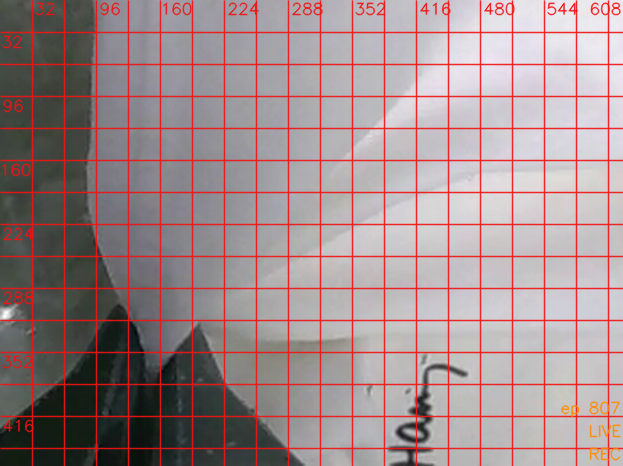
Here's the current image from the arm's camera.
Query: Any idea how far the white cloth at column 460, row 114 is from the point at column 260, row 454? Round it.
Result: 13 centimetres
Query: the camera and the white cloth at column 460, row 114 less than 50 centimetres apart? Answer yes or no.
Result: yes
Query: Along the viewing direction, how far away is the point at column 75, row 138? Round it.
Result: 17 centimetres
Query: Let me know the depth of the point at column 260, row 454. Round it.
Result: 9 centimetres
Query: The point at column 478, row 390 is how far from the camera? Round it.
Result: 25 centimetres
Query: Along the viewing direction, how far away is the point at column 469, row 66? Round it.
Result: 20 centimetres
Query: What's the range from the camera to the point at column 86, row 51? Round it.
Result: 17 centimetres
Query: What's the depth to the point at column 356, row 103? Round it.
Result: 19 centimetres
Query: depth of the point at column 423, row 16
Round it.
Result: 19 centimetres
